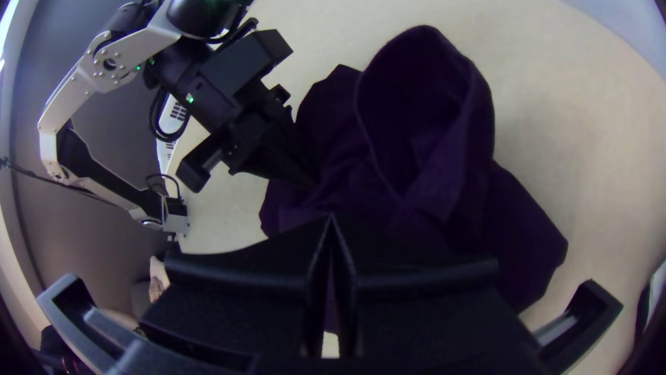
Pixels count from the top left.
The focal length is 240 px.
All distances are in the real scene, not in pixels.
Between pixel <249, 160> and pixel <229, 109>, how far is it?
Answer: 4.5 cm
Nearer to camera: pixel <527, 91>, or pixel <339, 23>?
Answer: pixel <527, 91>
Need depth of pixel <249, 160> from the camera.
Answer: 18.6 cm
Range to pixel <229, 109>?
Answer: 16.4 cm
How much further away from here is pixel <202, 59> than pixel <432, 282>?
Answer: 12.8 cm
